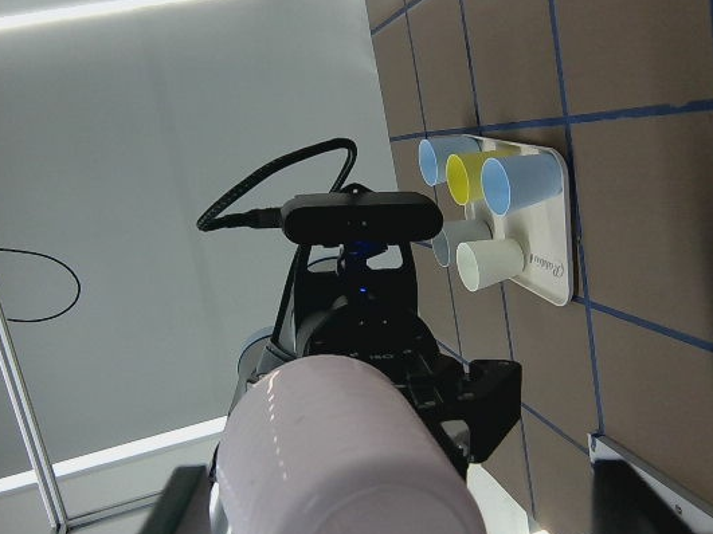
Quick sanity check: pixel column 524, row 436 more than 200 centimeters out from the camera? no
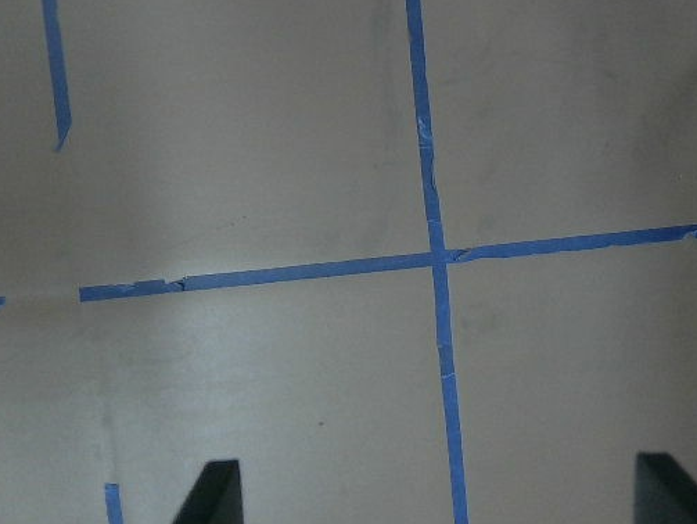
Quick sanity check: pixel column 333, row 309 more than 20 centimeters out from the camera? yes
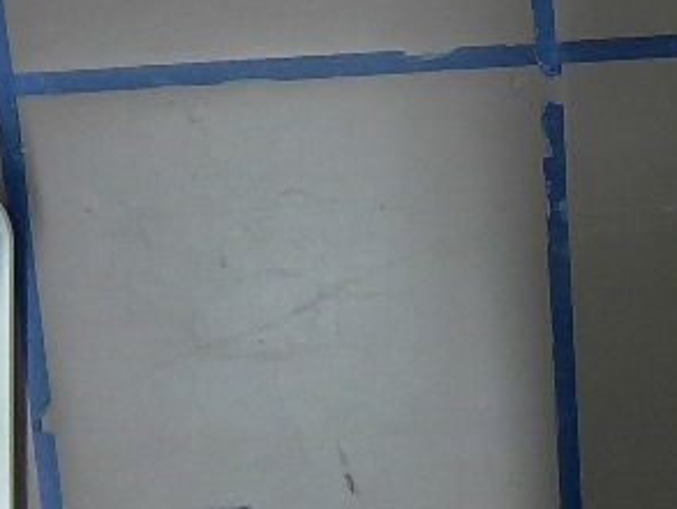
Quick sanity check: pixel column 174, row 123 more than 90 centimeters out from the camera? no
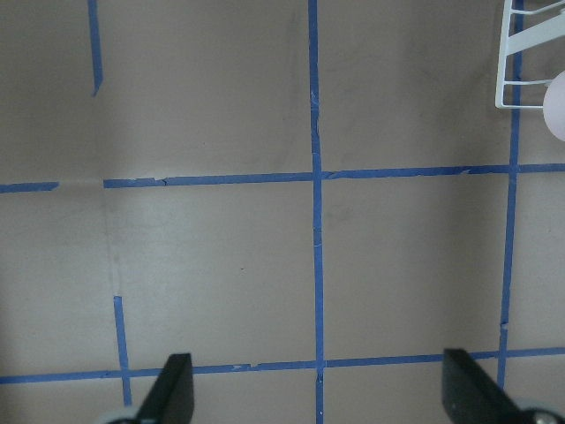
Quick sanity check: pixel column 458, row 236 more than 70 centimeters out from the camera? no
